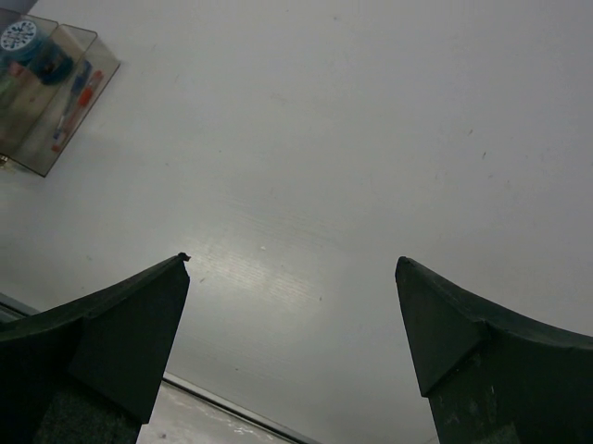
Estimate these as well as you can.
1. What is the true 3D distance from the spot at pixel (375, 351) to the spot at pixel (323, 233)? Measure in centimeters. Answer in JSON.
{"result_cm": 14.5}
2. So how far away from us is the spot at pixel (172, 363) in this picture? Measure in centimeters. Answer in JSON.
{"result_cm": 41.2}
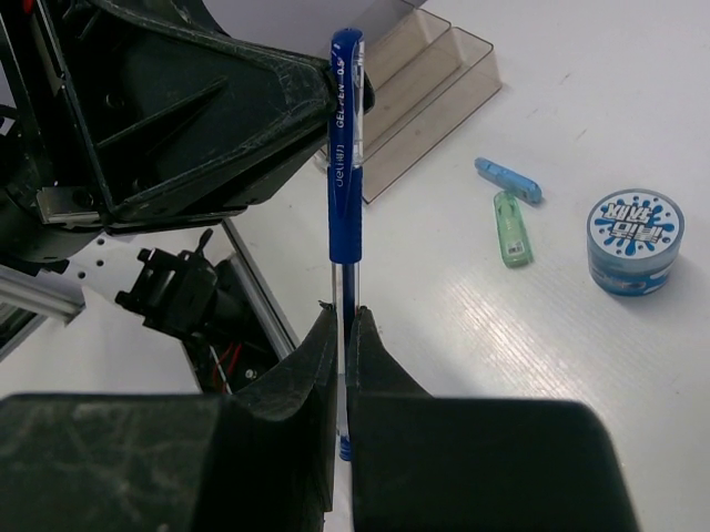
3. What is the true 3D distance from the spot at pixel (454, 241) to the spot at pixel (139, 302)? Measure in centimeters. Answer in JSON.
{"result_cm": 32.2}
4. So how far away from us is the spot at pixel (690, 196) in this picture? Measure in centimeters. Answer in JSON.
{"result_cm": 38.1}
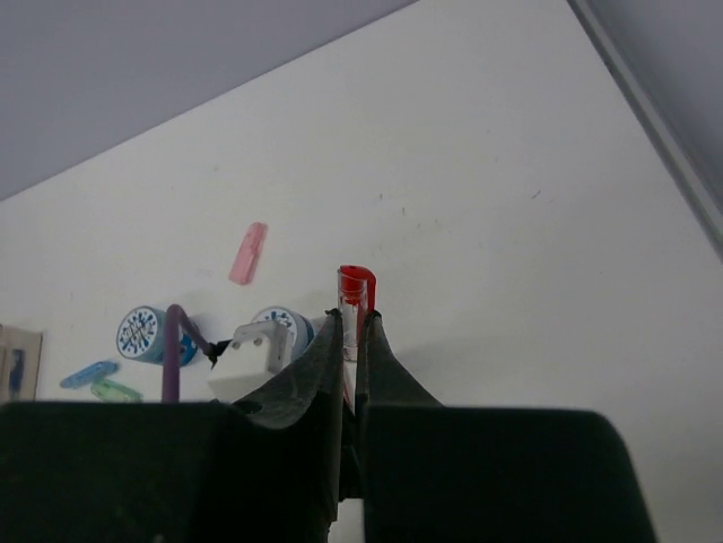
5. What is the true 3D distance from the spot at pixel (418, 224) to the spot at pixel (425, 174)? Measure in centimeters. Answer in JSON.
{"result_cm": 6.5}
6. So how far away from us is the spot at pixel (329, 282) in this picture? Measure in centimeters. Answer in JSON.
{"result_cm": 52.5}
